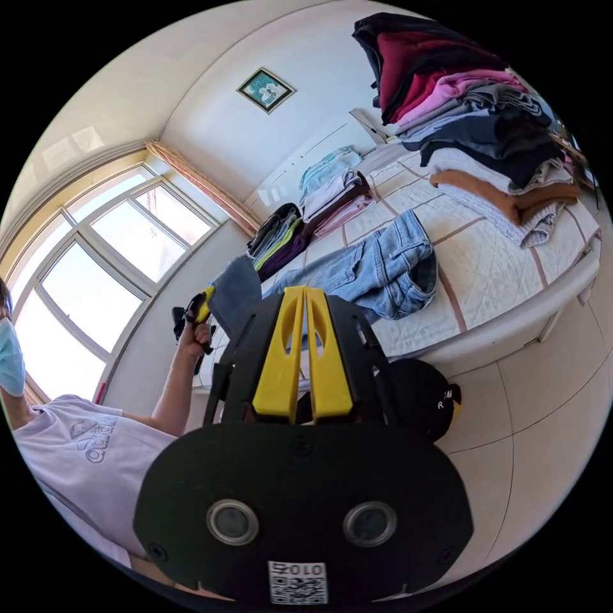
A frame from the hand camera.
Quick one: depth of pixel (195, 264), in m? 1.77 m
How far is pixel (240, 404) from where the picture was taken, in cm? 6 cm
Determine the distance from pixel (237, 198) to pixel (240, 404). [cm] 316 cm
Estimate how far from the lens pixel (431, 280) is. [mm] 280 mm
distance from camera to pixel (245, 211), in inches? 93 in
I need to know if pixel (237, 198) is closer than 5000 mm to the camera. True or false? true
